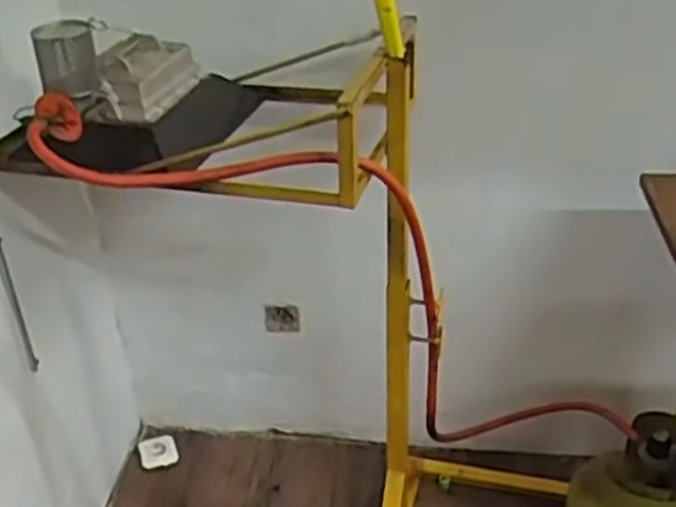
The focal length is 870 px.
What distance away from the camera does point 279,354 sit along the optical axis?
1.996 metres

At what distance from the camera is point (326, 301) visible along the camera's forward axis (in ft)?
6.029

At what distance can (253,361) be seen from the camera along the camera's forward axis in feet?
6.620

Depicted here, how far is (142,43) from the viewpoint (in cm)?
136.9

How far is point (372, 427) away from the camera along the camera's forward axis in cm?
213.6

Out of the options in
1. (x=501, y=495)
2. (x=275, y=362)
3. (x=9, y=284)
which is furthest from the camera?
(x=275, y=362)

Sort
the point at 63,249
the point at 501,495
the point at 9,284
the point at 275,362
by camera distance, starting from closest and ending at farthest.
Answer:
the point at 9,284
the point at 63,249
the point at 501,495
the point at 275,362

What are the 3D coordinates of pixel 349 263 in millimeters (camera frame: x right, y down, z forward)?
(22, 19, 1718)

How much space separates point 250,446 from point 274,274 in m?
0.522

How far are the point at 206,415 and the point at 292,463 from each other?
0.266m

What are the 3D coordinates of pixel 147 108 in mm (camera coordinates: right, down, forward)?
(-280, -213, 1273)

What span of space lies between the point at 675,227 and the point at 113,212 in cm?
103.0

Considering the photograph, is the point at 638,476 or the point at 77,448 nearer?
the point at 638,476

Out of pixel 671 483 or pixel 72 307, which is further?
pixel 72 307

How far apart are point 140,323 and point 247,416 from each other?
1.268 ft

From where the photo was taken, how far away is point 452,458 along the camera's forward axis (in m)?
1.958

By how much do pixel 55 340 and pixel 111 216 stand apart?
26.9 centimetres

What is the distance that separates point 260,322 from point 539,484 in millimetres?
692

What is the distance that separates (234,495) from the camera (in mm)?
2034

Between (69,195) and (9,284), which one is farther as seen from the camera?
(69,195)

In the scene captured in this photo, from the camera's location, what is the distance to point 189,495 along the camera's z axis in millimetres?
2024

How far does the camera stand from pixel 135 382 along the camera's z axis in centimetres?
201.4

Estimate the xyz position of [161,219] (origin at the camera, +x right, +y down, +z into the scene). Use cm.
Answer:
(-34.4, -6.7, 168.5)
